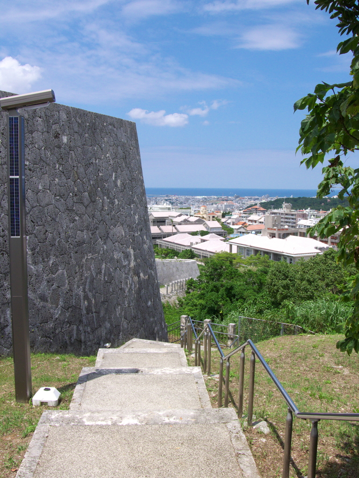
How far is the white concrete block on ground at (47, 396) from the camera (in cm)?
373.2
